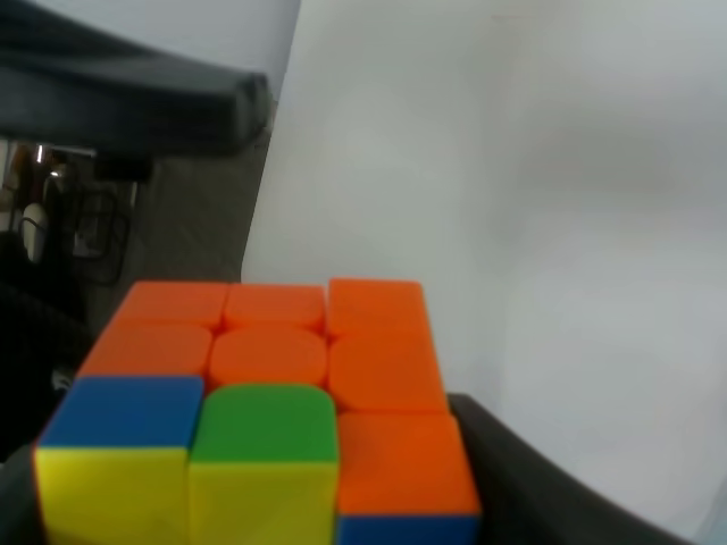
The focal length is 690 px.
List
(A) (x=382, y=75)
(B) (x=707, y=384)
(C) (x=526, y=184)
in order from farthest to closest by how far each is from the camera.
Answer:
1. (A) (x=382, y=75)
2. (C) (x=526, y=184)
3. (B) (x=707, y=384)

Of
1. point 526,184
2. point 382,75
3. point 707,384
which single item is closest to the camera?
point 707,384

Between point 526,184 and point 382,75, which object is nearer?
point 526,184

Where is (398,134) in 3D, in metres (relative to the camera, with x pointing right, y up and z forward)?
(0.016, 0.089, 0.409)

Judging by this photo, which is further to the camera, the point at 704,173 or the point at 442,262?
the point at 442,262

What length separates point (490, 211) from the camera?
34.5 centimetres

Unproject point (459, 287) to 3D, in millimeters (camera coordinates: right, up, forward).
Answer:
(46, 0, 359)

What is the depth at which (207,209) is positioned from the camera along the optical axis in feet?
7.156

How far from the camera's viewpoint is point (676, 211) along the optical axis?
0.261 m

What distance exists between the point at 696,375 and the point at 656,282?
0.038m

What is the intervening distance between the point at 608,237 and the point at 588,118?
0.053 metres

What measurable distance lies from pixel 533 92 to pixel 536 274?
0.085 meters

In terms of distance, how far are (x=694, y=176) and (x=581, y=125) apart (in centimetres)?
6.0

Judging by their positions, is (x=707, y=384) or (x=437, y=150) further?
(x=437, y=150)

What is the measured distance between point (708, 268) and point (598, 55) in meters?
0.106

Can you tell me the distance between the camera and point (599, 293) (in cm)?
28.7

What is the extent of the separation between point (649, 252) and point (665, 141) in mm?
43

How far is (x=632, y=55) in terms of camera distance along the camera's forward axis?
0.282 meters

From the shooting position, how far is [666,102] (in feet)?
0.881

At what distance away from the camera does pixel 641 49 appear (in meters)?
0.279

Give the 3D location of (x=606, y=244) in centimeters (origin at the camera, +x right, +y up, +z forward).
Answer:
(9.6, 1.7, 28.6)

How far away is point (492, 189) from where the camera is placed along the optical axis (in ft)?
1.131

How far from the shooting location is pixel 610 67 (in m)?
0.291
